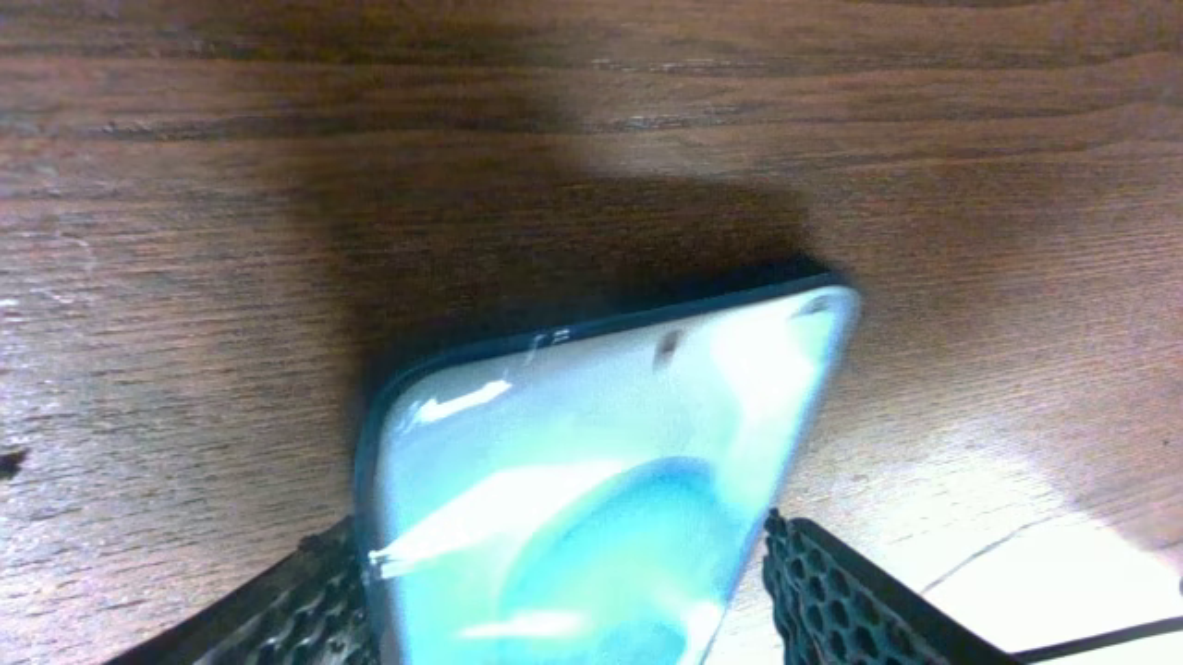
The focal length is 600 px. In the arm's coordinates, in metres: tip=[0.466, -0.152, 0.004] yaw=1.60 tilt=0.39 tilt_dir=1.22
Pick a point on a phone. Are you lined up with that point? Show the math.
Phone: at (577, 449)
Spot straight below the gripper: (580, 531)
Gap right in the image ~ -0.001 m
Gap up in the image ~ 0.017 m
Image right, in the arm's axes = (cos(yaw), sin(yaw)) = (cos(1.60), sin(1.60)) = (-0.029, 1.000)
Image up, in the arm's axes = (-sin(yaw), cos(yaw)) = (-1.000, -0.029)
Move = gap right * image right + gap up * image up = -0.001 * (-0.029, 1.000) + 0.017 * (-1.000, -0.029) = (-0.017, -0.001) m
Target = tip + move = (0.466, -0.152) + (-0.017, -0.001) = (0.449, -0.153) m
Length of the move = sqrt((-0.017)**2 + (-0.001)**2) = 0.017 m
Lined up (within 0.02 m)? 0.017 < 0.02, so yes
